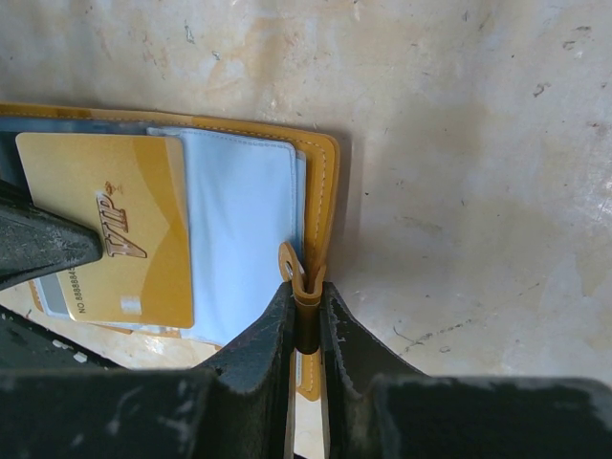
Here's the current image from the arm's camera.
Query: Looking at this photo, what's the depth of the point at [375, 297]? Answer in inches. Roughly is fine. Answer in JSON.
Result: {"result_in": 6}
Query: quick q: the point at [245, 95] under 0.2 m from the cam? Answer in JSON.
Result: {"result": true}
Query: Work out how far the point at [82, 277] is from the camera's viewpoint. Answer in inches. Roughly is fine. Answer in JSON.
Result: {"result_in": 7}
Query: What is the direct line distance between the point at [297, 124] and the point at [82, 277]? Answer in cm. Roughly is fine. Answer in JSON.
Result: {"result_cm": 11}
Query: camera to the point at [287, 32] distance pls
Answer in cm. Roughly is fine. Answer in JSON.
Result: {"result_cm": 12}
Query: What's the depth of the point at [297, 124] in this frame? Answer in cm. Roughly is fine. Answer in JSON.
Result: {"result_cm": 13}
